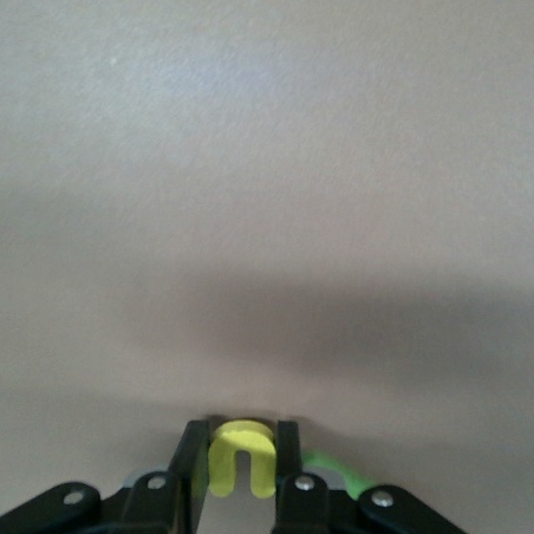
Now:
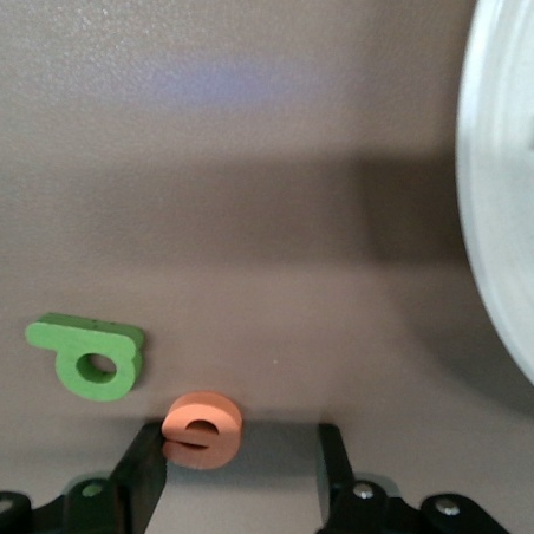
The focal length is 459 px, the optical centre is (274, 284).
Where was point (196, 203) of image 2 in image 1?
[454, 350]
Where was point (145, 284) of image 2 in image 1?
[391, 404]
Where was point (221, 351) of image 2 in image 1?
[434, 472]
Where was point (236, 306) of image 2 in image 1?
[459, 437]
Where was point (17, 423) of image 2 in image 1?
[232, 499]
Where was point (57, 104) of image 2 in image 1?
[372, 256]
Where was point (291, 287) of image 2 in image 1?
[508, 430]
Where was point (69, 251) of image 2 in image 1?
[338, 365]
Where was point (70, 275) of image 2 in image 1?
[331, 385]
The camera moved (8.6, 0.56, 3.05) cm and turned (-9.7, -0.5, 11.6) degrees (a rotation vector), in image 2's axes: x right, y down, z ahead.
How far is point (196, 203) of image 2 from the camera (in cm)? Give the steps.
Match in image 1: (454, 350)
Lens distortion: small
Corrected for the turn = (454, 350) rotated by (9.7, 0.5, -11.6) degrees = (460, 235)
Shift in x = 460 - 196 = 264 px
Pixels from centre = 460 - 274 = 186 px
Depth = (focal length * move right - pixels from centre * move ahead) / shift = (459 * 8.6 - 186 * 3.05) / 264 = (3947.4 - 567.3) / 264 = 3380.1 / 264 = 12.8 cm
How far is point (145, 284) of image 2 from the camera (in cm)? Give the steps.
Match in image 1: (391, 404)
Lens distortion: small
Corrected for the turn = (391, 404) rotated by (9.7, 0.5, -11.6) degrees = (406, 299)
Shift in x = 406 - 145 = 261 px
Pixels from centre = 406 - 274 = 132 px
Depth = (focal length * move right - pixels from centre * move ahead) / shift = (459 * 8.6 - 132 * 3.05) / 261 = (3947.4 - 402.6) / 261 = 3544.8 / 261 = 13.6 cm
